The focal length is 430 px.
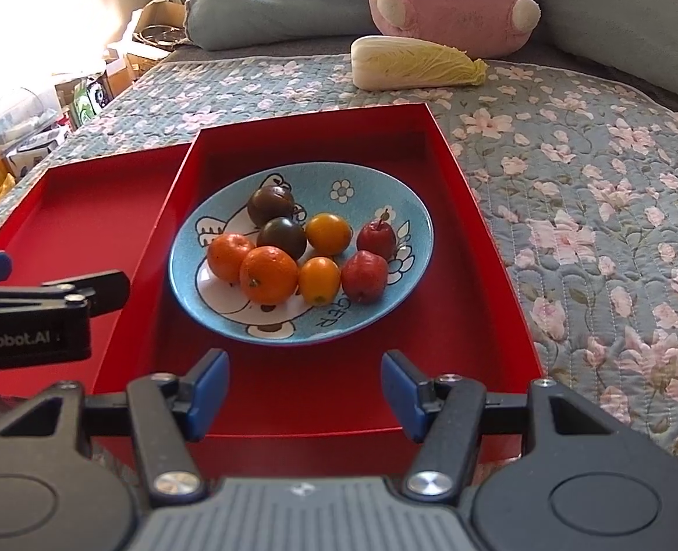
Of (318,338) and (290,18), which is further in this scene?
(290,18)

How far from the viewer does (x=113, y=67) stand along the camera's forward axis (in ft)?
4.822

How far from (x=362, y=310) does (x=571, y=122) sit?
0.407m

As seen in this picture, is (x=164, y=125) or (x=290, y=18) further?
(x=290, y=18)

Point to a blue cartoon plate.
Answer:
(409, 269)

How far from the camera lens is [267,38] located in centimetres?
80.8

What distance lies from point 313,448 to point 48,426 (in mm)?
130

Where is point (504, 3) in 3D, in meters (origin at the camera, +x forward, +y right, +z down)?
(0.588, 0.290, -0.452)

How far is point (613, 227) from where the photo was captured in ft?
1.130

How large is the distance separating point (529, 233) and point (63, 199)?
1.699ft

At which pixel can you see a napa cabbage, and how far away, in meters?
(418, 62), 0.548 meters

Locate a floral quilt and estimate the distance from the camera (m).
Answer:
(618,199), 0.371 m

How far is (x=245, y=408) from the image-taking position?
0.251 m

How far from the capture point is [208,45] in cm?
82.5

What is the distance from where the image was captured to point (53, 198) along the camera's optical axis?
1.494 ft

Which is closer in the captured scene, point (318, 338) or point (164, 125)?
point (318, 338)

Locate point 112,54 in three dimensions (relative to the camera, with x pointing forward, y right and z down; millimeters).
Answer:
(1622, -1042, -1029)

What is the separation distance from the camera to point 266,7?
2.508 feet

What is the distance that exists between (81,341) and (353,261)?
192 millimetres

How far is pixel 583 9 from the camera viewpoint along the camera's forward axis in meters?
0.585
